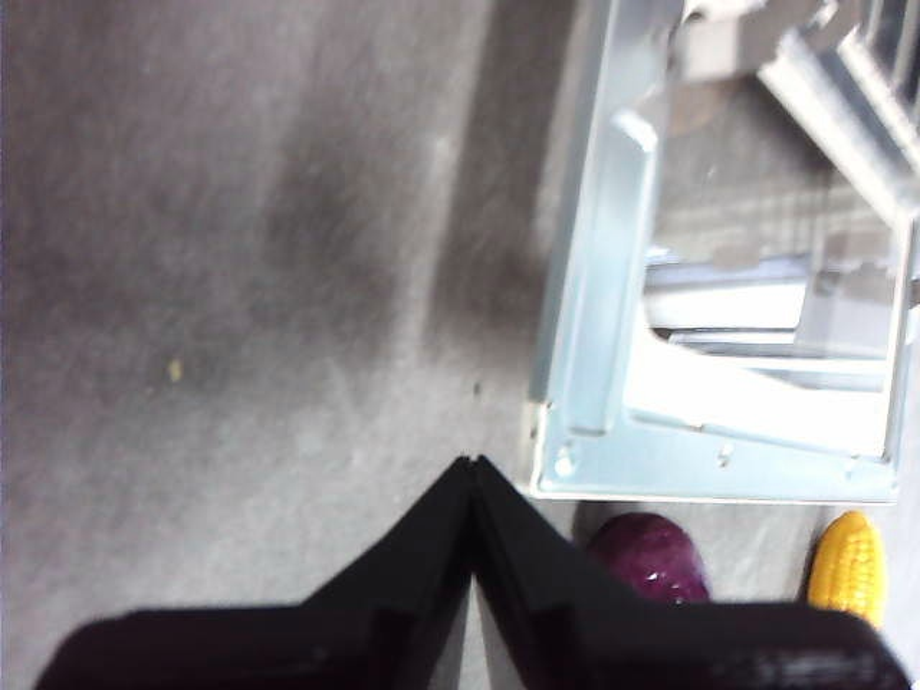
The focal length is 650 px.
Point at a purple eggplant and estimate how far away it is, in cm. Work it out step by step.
Location: (650, 554)
Opposite edges: (603, 523), (710, 594)
Span in the image = sqrt((710 - 603)**2 + (594 - 523)**2) = 128 px
Physical span ~ 4.3 cm
Distance = focal length * physical span / span in the image = 650 * 4.3 / 128 = 21.8 cm
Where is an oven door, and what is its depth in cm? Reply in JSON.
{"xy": [590, 288], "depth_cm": 14.0}
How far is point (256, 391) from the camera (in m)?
0.14
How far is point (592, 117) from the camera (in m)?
0.14
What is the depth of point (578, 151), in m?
0.14
